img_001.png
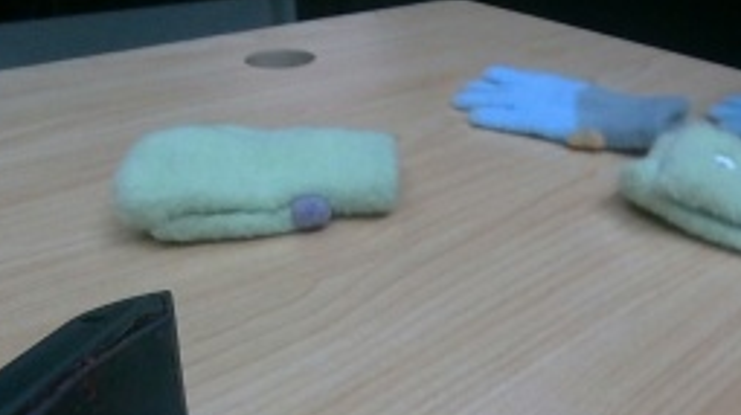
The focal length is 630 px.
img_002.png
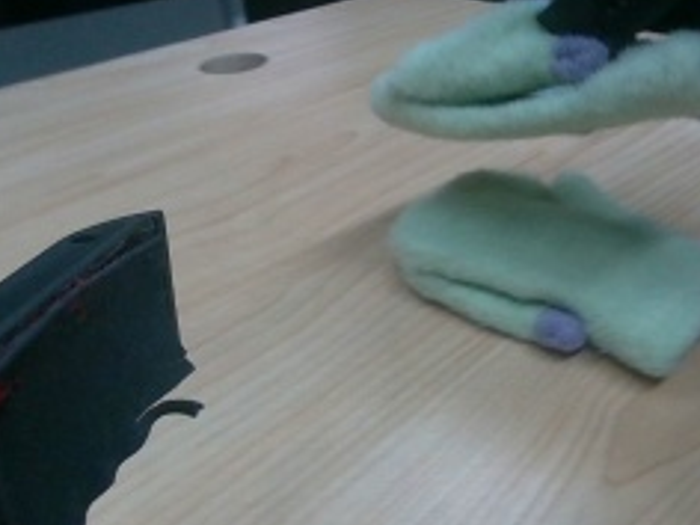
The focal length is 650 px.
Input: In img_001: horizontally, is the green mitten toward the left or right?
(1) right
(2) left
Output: 2
